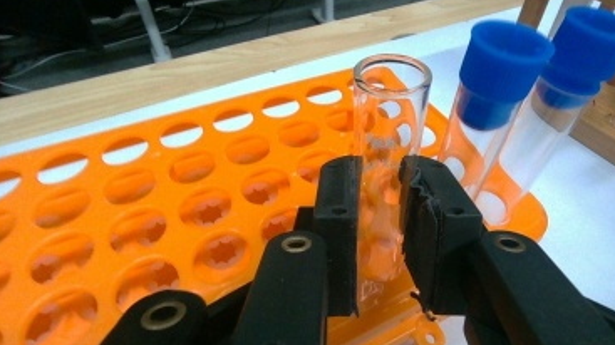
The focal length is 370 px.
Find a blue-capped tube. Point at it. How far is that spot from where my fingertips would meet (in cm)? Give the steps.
Where the fingertips would meet: pixel (377, 200), depth: about 11.4 cm
Blue-capped tube: pixel (508, 54), depth: about 7.3 cm
Ahead = object depth - fingertip depth = 7.3 - 11.4 = -4.1 cm
Right of the fingertips: about 2.3 cm
Down from the fingertips: about -3.2 cm
Distance = sqrt(ahead^2 + right^2 + down^2) = sqrt((-4.1)^2 + 2.3^2 + (-3.2)^2) = 5.7 cm
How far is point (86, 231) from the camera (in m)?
0.121
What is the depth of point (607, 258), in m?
0.173
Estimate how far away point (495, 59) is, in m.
0.073
